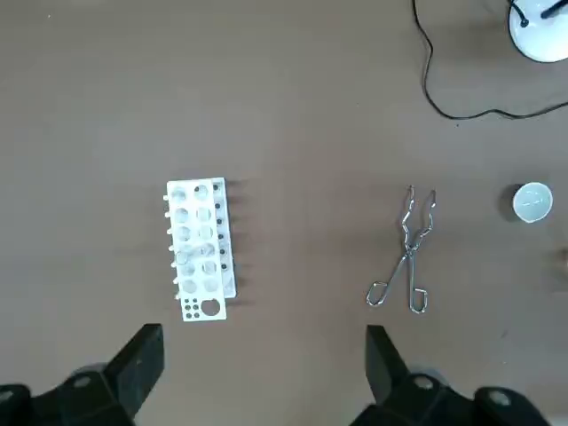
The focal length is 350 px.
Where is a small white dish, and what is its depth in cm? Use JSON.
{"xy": [533, 197], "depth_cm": 57.8}
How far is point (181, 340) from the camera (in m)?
0.661
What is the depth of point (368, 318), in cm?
64.3
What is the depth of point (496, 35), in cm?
55.8
